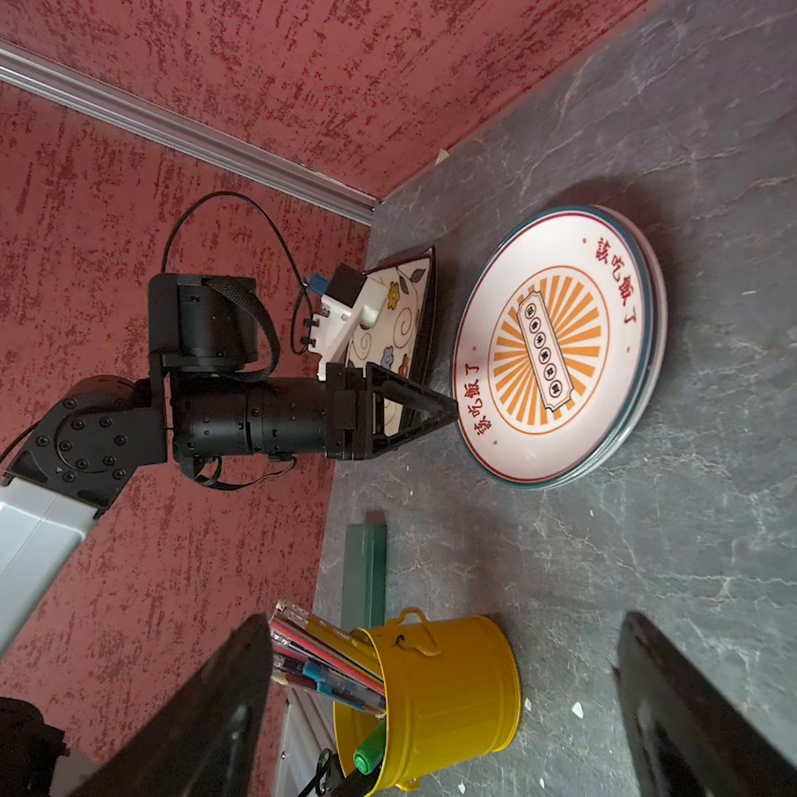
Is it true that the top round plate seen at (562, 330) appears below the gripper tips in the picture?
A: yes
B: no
B
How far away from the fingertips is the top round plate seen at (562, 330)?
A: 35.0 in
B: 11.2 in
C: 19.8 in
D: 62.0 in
B
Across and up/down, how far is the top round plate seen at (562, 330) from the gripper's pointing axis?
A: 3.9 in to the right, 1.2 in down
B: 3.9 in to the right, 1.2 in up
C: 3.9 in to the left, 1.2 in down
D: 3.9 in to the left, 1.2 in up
A
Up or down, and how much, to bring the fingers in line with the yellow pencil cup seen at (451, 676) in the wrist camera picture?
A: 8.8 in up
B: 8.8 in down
B
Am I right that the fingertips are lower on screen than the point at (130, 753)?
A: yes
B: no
B
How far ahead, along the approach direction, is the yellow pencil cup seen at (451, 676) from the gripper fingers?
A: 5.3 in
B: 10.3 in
A
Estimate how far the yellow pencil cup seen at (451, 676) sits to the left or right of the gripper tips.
0.5 in to the right
